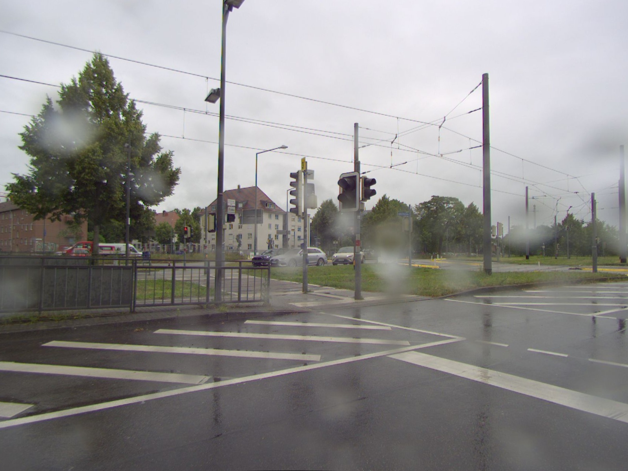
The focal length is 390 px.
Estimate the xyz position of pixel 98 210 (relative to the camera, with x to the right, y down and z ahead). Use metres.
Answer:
(-15.74, -1.77, 27.46)

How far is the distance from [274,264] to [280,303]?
14.3 meters

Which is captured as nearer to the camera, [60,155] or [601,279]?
[601,279]

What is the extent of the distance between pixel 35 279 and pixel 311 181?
840cm

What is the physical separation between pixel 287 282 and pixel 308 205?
10.3 ft

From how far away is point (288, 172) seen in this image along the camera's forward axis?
12183mm

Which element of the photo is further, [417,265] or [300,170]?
[417,265]

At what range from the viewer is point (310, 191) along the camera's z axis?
12.5 meters

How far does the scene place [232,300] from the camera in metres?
8.09

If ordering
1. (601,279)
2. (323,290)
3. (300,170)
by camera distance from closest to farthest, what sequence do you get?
1. (323,290)
2. (300,170)
3. (601,279)

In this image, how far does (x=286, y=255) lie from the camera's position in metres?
25.7

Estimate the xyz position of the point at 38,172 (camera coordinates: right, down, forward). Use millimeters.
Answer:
(-19181, -4199, 25909)

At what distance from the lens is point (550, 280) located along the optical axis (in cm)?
1384

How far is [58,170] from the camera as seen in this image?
88.5 feet

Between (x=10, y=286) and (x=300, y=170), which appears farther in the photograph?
(x=300, y=170)

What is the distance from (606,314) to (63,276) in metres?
10.4

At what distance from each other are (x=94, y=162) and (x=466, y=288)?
23908 mm

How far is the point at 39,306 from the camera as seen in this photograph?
6.08 metres

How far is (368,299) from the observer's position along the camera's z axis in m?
9.73

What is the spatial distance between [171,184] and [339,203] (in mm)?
22976

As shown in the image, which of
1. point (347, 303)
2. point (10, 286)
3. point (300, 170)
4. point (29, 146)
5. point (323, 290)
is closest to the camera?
point (10, 286)

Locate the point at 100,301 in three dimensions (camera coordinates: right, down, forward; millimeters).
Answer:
(-3767, 1121, 6610)

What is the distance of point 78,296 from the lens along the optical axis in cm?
642
